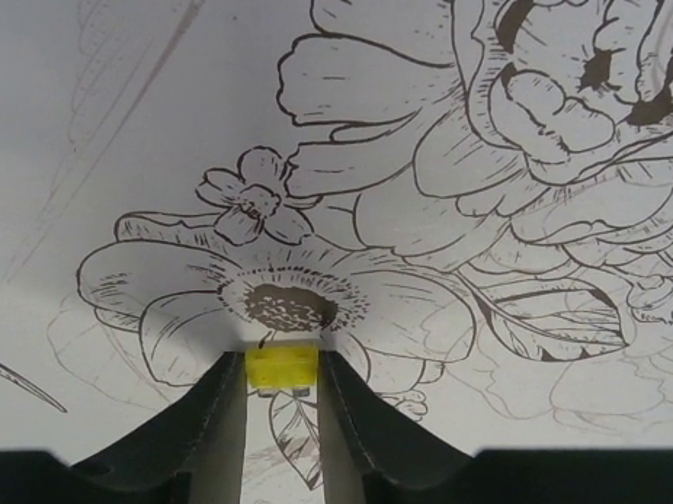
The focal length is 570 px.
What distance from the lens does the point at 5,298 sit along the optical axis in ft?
0.420

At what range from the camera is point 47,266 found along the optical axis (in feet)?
0.408

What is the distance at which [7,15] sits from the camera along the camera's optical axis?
0.094 meters

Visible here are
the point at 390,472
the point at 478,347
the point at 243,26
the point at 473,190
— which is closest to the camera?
the point at 390,472

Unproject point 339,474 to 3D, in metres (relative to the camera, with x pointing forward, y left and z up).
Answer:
(0.095, 0.000, -0.038)

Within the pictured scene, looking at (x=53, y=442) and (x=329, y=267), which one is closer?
(x=329, y=267)

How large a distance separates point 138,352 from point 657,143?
128 mm

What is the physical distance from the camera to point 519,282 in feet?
0.467

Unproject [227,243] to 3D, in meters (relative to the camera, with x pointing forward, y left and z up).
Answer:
(0.126, 0.024, 0.002)

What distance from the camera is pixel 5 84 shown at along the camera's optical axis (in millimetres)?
101

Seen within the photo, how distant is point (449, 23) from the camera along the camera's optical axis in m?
0.104

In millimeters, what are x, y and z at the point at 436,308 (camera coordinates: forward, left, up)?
(145, -25, -14)

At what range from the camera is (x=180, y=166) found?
11.4 cm

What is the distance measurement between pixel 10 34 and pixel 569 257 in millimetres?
126

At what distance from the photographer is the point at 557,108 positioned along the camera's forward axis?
0.116 meters

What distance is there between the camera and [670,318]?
0.156m

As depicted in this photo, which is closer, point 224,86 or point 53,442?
point 224,86

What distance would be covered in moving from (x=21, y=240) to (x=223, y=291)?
0.046m

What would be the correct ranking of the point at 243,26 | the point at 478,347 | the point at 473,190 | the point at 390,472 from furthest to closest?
1. the point at 478,347
2. the point at 473,190
3. the point at 243,26
4. the point at 390,472

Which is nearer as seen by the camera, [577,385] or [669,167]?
[669,167]

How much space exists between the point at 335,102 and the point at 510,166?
40mm

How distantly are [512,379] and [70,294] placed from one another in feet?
0.398

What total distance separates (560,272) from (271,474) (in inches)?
4.29
